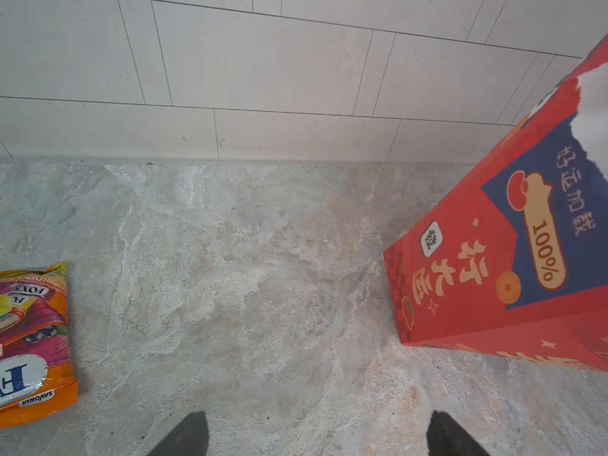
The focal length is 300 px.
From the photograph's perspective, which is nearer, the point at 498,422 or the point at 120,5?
the point at 498,422

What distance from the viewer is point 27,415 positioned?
0.792 feet

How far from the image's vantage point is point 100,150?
0.516 meters

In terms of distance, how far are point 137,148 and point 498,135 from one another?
71.6cm

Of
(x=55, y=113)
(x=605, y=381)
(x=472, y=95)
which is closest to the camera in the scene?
(x=605, y=381)

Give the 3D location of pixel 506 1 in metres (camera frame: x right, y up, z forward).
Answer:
(0.310, 0.321, 0.468)

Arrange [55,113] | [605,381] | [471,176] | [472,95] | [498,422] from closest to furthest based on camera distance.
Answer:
[471,176]
[498,422]
[605,381]
[55,113]
[472,95]

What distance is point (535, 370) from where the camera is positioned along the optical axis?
33.5 centimetres

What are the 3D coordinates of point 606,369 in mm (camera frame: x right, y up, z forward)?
(187, -81, 166)

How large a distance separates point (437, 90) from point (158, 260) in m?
0.533

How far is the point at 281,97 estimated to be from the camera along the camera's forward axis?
0.509 m

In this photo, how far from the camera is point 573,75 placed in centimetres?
17.2

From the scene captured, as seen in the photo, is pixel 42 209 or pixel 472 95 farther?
pixel 472 95

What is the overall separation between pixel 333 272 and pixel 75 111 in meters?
0.442

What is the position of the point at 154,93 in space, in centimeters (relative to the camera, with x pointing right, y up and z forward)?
(-22.2, 18.6, 47.2)

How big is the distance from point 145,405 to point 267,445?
11.8 centimetres

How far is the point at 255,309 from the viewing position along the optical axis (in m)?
0.345

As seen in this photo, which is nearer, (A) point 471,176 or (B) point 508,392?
(A) point 471,176

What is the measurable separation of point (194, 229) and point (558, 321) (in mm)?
398

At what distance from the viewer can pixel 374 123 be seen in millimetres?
572

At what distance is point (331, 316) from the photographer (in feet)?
1.155

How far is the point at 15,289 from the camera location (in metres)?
0.294

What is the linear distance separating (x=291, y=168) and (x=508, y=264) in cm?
39.8
